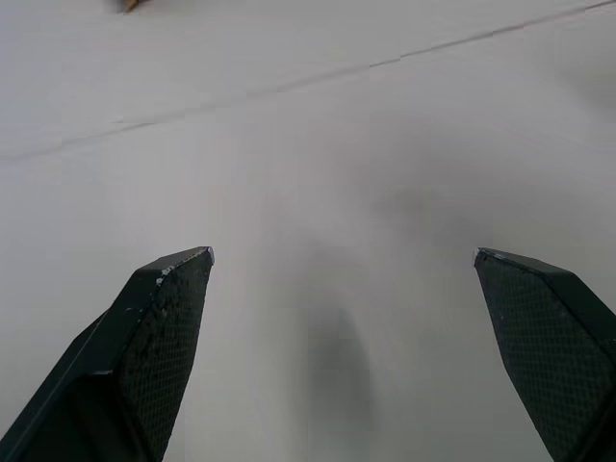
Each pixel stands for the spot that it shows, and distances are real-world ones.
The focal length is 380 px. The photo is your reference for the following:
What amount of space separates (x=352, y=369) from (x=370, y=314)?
0.021 metres

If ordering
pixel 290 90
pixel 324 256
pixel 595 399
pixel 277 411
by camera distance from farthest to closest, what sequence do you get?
pixel 290 90 → pixel 324 256 → pixel 277 411 → pixel 595 399

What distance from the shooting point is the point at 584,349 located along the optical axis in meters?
0.060

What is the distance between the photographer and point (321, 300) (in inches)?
5.77

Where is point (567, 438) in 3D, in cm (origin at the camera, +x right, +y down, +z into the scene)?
(4.4, 3.5, 6.4)

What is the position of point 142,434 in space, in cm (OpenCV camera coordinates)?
(-2.7, 3.3, 6.2)

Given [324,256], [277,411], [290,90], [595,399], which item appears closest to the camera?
[595,399]

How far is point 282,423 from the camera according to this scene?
11.9cm

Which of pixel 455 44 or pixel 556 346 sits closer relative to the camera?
pixel 556 346

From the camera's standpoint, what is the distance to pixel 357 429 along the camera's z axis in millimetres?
119

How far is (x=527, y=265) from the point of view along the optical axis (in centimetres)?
8.0

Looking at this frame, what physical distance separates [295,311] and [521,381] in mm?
81

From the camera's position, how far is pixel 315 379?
0.426 ft

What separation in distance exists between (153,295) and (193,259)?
0.072 feet

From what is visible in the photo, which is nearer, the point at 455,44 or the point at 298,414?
the point at 298,414

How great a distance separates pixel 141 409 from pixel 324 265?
0.333 ft

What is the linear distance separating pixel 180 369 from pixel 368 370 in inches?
2.92

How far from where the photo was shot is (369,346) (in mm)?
136

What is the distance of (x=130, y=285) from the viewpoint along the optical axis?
6.9cm

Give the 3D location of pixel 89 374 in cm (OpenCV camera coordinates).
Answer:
(-3.1, 2.0, 5.4)

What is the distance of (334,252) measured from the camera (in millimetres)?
159

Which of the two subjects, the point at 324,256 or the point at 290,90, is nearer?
the point at 324,256
